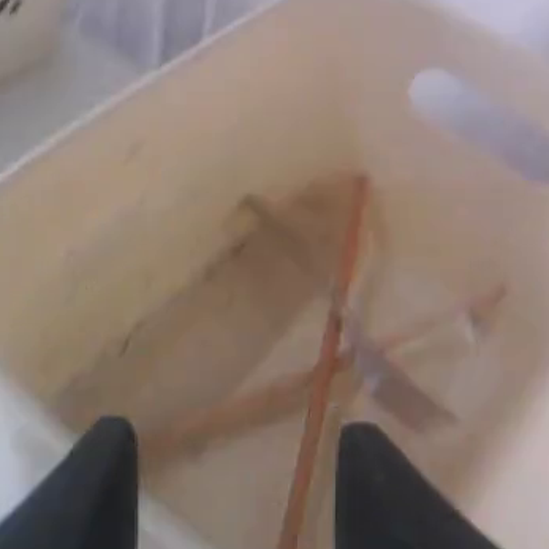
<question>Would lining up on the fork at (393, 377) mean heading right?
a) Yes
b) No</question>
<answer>a</answer>
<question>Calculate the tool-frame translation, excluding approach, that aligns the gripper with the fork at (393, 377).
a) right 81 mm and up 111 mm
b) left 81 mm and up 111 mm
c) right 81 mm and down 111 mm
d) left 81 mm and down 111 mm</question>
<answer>c</answer>
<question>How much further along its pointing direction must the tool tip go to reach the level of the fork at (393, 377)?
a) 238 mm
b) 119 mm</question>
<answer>a</answer>
